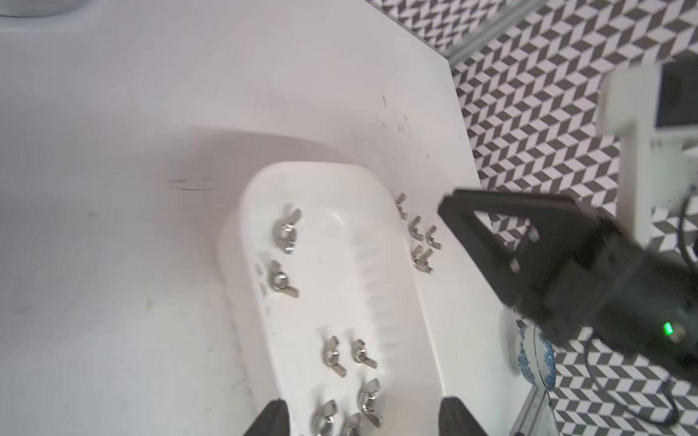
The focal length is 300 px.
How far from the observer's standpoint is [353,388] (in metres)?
0.265

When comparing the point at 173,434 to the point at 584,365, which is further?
the point at 584,365

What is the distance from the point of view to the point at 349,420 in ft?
0.825

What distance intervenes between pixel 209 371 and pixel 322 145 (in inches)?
8.59

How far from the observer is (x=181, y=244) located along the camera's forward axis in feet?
0.640

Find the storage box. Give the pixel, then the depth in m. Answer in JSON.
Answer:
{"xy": [314, 168], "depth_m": 0.231}

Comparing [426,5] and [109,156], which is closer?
[109,156]

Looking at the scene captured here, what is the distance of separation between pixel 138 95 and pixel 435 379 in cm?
31.1

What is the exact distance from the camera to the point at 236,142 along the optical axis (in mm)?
244

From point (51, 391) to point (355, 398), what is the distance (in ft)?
0.687

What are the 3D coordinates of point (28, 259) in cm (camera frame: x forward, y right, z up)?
(14.5, -16.1, -2.0)

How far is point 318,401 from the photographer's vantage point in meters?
0.237

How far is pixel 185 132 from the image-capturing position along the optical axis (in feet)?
0.707

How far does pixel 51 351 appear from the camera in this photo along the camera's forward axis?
0.466ft

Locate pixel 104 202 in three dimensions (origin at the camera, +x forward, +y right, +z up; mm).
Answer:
(172, -143, 8)

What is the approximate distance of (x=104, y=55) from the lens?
191 millimetres

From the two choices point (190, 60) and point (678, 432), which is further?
point (678, 432)

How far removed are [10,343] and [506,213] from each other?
26.9 centimetres
